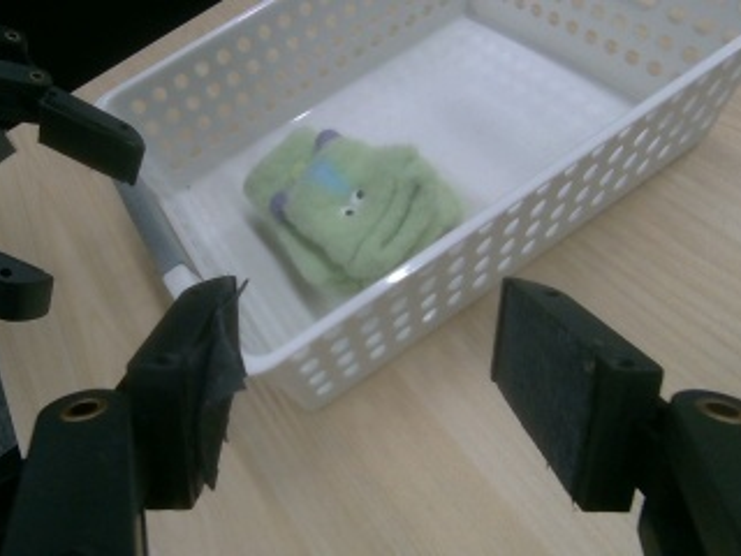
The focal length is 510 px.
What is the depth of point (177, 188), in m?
0.348
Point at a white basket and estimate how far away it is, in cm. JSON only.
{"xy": [547, 96], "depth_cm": 31.7}
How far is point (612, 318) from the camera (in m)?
0.237
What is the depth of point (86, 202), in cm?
36.9
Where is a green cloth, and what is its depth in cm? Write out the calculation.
Location: (353, 200)
Opposite edges: (281, 243), (415, 151)
Apparent size = √((415 − 281)² + (243 − 151)²) = 163 px
Real size ≈ 8.4 cm
Depth = focal length × real size / apparent size = 510 × 8.4 / 163 = 26.3 cm
